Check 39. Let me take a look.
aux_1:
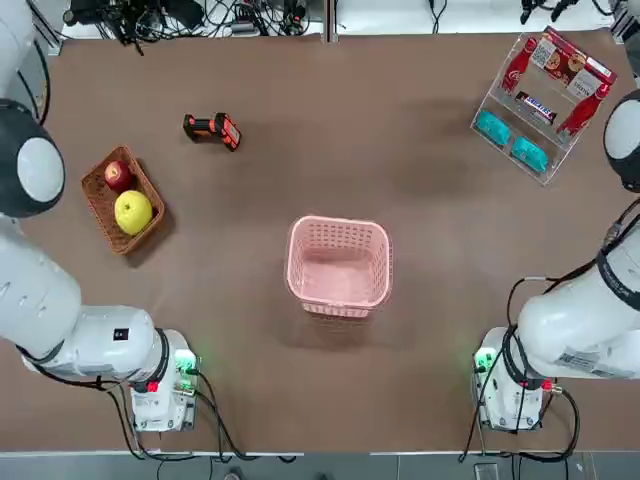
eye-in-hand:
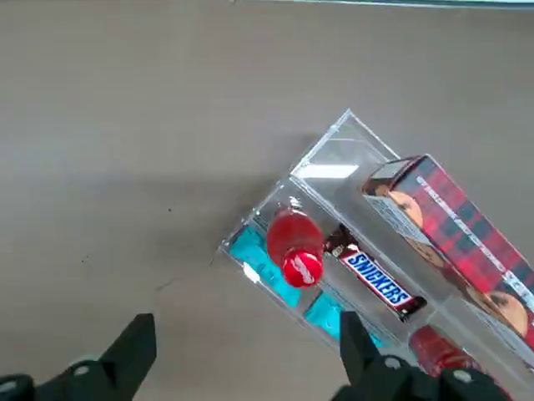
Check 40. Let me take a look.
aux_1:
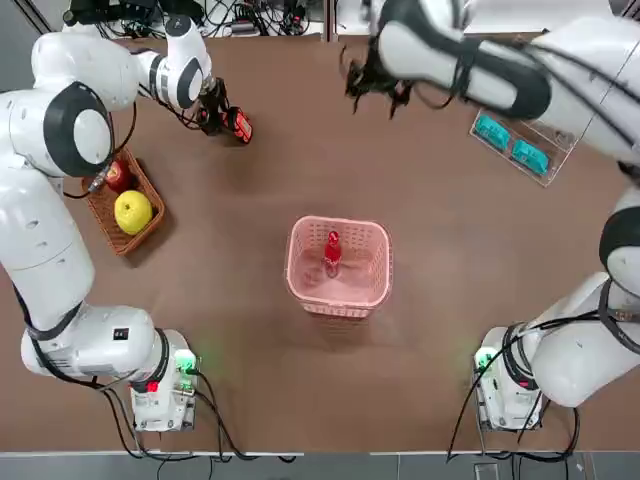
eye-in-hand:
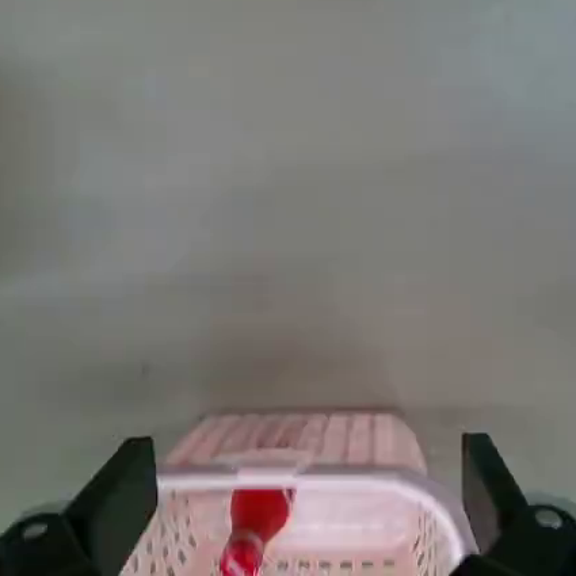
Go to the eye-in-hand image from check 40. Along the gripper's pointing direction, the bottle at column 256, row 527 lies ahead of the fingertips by 24.1cm.
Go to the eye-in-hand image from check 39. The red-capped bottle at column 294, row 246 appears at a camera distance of 22.4cm.
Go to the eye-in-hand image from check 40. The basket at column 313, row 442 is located 32.3cm from the end effector's fingertips.
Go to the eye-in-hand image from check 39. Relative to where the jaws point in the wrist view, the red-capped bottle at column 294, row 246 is 1.5cm up.
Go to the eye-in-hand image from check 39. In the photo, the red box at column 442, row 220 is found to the right of the gripper.
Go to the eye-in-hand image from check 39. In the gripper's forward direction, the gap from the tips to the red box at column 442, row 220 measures 8.7cm.
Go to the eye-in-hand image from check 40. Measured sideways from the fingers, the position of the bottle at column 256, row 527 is 6.0cm left.
